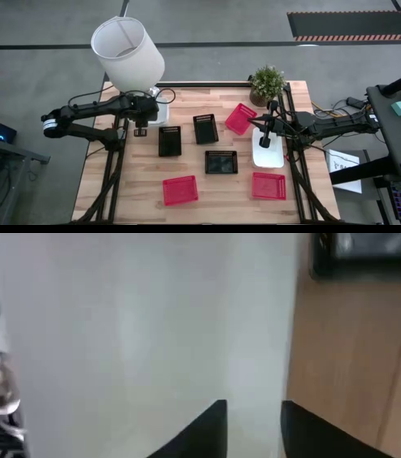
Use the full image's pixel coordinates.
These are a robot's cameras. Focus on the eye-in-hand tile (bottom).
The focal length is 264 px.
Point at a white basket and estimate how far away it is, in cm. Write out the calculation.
Pixel: (131, 338)
Opposite edges: (14, 362), (287, 362)
Apparent span = 287 - 14 = 273 px
Physical span: about 22.6 cm
Depth = focal length * physical span / apparent span = 264 * 22.6 / 273 = 21.9 cm
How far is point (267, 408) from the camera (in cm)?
20.6
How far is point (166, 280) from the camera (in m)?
0.190
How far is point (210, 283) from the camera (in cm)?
18.7
